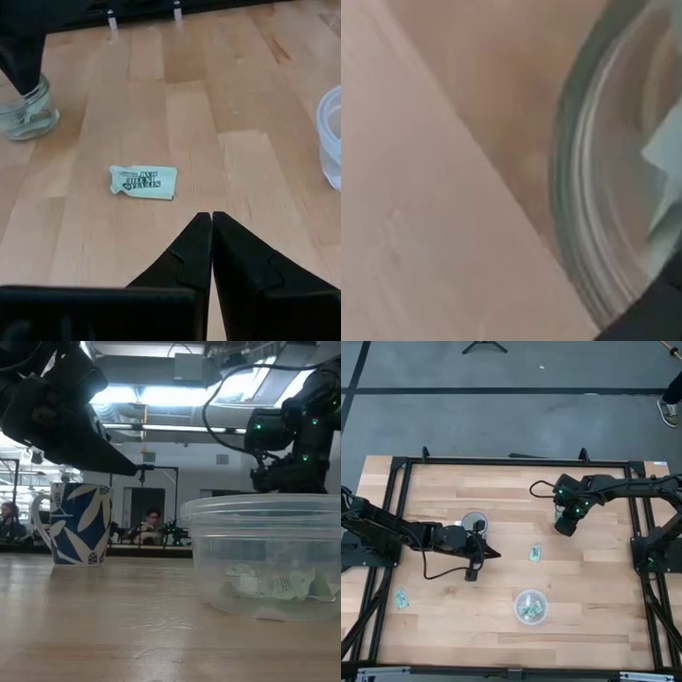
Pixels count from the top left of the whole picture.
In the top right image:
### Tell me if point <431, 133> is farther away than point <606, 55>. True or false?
True.

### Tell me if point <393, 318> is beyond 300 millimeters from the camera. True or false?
False.

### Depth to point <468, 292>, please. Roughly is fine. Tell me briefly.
Its depth is about 160 millimeters.

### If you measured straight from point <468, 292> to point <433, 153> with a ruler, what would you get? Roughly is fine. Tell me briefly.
Roughly 31 millimeters.

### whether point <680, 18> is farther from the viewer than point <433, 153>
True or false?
False.

